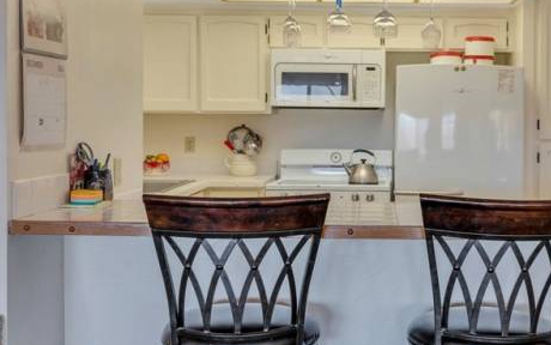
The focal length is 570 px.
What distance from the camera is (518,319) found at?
1.52 metres

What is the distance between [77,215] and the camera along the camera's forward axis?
181 centimetres

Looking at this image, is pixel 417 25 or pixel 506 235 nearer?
pixel 506 235

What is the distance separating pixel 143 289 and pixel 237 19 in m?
2.26

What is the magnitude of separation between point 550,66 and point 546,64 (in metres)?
0.03

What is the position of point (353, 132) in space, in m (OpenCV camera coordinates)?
(0.57, -0.29, 4.11)

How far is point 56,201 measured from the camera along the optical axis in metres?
1.98

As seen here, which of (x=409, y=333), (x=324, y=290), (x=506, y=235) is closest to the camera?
(x=506, y=235)

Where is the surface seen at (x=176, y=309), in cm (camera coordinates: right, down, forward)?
(-24, 34, 150)

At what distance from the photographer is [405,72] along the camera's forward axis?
130 inches

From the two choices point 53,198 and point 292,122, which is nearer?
point 53,198

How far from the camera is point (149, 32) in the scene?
3.86 m

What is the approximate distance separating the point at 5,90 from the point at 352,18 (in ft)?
8.21

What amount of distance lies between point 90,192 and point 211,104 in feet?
6.20

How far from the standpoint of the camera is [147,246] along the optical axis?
2.00 metres

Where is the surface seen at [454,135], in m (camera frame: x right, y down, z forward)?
(1.05, -0.21, 3.25)

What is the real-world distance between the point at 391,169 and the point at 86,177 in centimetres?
235

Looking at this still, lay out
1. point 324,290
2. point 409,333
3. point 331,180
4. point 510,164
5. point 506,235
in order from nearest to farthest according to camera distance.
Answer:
point 506,235
point 409,333
point 324,290
point 510,164
point 331,180

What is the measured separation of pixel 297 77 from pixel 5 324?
2.33 m

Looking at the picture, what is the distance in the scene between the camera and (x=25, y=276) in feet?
6.08

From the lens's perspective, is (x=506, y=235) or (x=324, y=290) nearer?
(x=506, y=235)

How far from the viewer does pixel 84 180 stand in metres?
2.09

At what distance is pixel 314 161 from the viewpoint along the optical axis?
13.1 ft
